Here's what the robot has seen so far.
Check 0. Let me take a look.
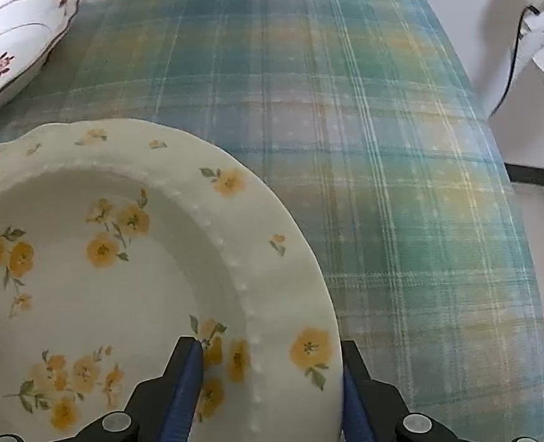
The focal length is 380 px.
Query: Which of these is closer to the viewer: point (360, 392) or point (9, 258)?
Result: point (360, 392)
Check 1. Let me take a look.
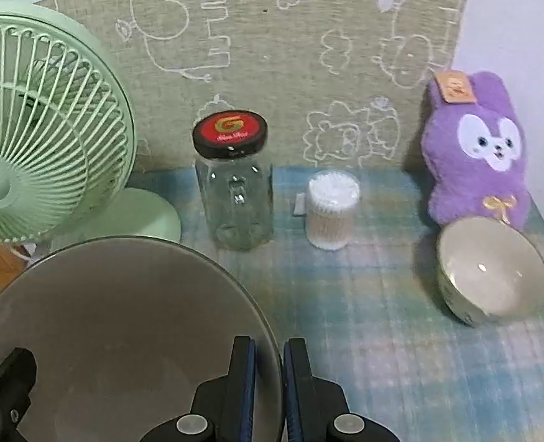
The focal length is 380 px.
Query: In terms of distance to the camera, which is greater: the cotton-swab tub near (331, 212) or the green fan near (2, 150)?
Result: the cotton-swab tub
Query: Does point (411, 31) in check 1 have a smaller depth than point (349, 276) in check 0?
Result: no
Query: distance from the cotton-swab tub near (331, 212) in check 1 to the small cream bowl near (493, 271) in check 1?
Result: approximately 0.187 m
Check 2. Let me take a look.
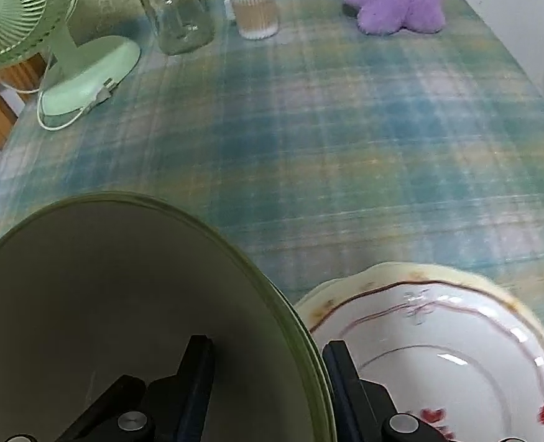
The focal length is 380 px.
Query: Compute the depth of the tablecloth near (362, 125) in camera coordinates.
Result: approximately 0.351 m
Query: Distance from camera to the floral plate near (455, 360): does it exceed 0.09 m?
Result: yes
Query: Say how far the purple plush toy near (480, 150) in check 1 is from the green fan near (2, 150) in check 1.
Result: approximately 0.431 m
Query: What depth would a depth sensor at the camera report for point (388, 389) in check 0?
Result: approximately 0.087 m
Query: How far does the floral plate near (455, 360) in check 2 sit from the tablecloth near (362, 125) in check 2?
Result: approximately 0.231 m
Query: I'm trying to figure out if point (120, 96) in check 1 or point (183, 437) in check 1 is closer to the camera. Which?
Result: point (183, 437) in check 1
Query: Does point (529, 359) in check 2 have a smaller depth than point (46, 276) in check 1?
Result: no
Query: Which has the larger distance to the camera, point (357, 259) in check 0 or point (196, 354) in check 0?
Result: point (357, 259) in check 0
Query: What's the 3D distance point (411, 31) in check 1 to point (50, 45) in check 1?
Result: approximately 0.359 m
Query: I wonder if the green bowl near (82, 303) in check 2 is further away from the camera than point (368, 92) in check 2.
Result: no
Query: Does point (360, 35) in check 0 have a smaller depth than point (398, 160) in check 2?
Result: yes
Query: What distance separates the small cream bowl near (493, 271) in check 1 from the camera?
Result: approximately 0.357 m
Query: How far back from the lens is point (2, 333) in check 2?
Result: approximately 0.104 m
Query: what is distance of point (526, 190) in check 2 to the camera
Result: approximately 0.286 m
